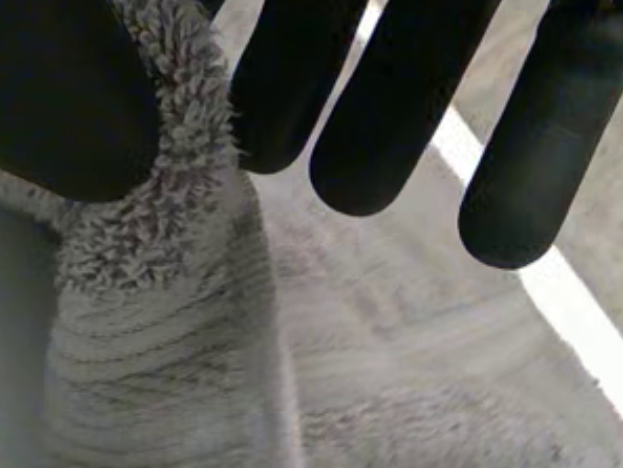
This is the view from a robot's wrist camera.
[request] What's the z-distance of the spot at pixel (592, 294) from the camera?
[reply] 59.9 centimeters
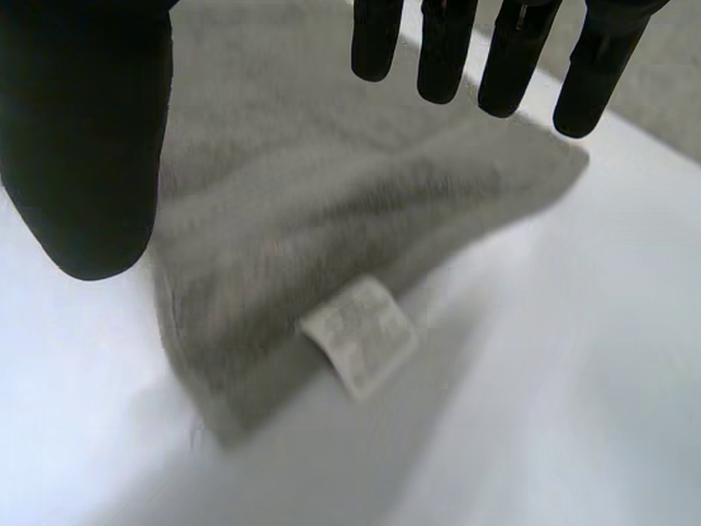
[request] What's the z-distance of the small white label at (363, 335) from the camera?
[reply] 21.8 centimeters
